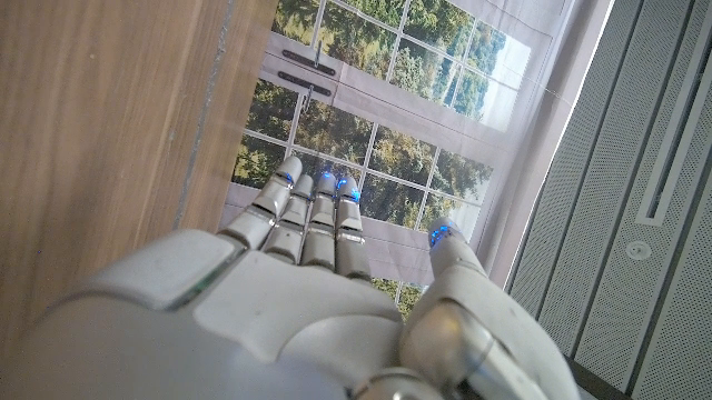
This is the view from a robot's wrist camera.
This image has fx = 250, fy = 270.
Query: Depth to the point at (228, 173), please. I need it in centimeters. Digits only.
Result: 53.6
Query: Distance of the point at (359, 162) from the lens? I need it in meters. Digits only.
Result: 0.654
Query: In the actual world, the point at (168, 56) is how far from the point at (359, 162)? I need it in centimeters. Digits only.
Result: 46.6
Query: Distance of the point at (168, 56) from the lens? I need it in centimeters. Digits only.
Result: 21.9
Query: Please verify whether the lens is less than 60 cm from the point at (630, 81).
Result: No
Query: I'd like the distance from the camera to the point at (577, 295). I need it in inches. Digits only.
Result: 46.3
